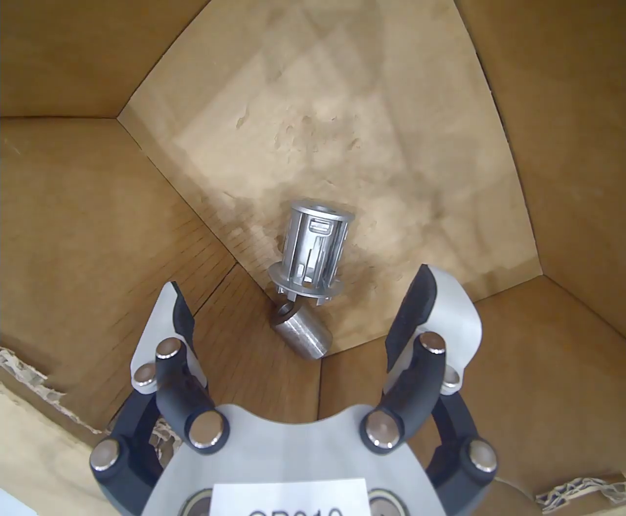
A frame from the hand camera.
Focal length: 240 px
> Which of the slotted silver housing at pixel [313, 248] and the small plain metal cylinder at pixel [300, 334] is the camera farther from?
The small plain metal cylinder is deeper.
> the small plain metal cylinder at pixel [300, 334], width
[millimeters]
32 millimeters, roughly.
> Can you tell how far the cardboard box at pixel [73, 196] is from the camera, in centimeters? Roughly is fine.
Maybe 12 centimeters.
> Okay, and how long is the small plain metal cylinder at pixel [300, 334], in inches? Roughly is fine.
Probably 2 inches.
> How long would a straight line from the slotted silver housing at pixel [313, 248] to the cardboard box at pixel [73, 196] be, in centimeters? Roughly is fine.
roughly 14 centimeters
